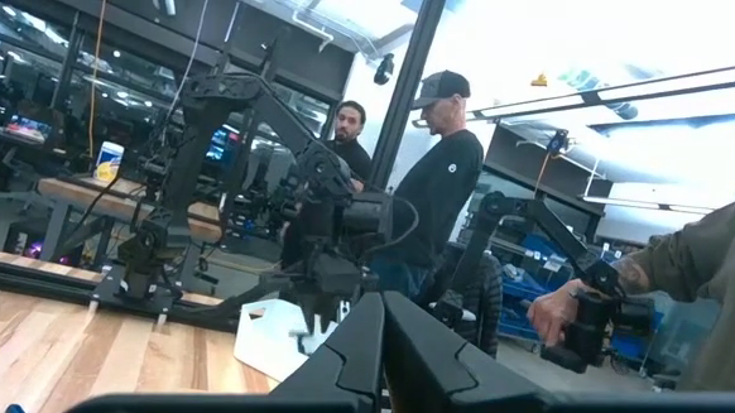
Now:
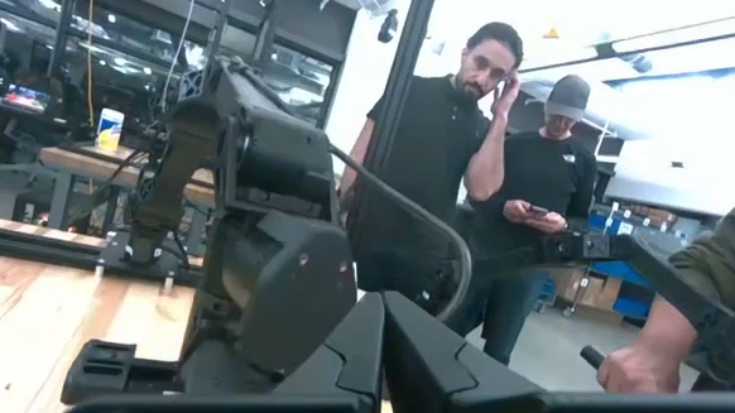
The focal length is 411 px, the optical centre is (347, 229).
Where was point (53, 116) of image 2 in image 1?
[53, 147]
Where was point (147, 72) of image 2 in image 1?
[148, 105]
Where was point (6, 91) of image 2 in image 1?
[9, 121]
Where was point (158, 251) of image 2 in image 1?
[153, 287]
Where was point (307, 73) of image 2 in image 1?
[305, 111]
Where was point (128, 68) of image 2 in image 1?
[129, 101]
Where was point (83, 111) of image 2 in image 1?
[83, 142]
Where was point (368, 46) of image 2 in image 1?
[364, 87]
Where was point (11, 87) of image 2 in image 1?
[14, 118]
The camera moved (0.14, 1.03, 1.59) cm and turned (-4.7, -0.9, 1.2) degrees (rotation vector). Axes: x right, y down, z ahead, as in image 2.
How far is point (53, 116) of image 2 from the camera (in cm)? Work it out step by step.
In image 1: (53, 147)
Lens distortion: small
With the camera's turn undone = (53, 147) rotated by (4.7, 0.9, -1.2) degrees = (55, 119)
Disparity in y = 119 − 116 = 3 px, too small to triangulate
Depth ≈ 355.2 cm
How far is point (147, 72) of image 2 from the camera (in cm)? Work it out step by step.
In image 1: (148, 105)
Lens distortion: small
With the camera's turn undone = (148, 105) rotated by (4.7, 0.9, -1.2) degrees = (147, 73)
Disparity in y = 73 − 72 = 1 px, too small to triangulate
Depth ≈ 362.1 cm
